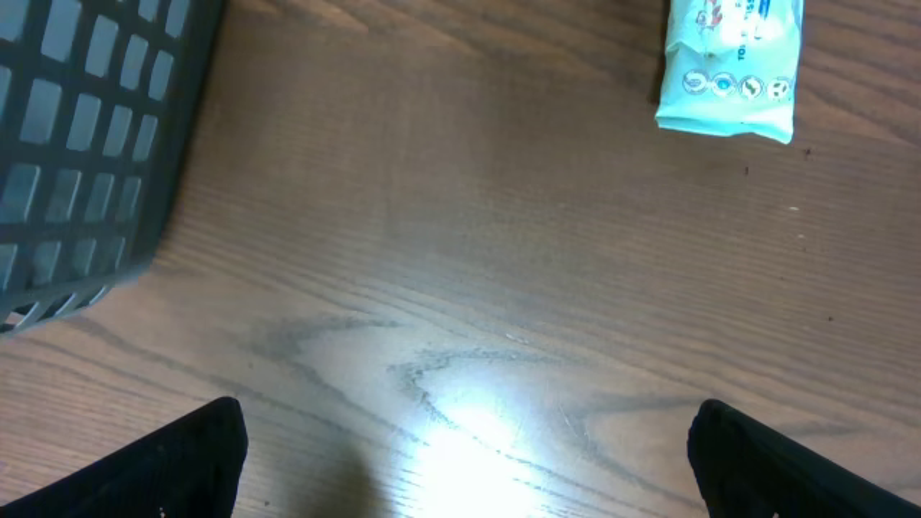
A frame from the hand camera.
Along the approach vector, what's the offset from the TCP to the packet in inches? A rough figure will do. 8
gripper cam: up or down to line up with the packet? up
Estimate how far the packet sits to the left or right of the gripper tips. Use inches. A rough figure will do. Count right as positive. 6
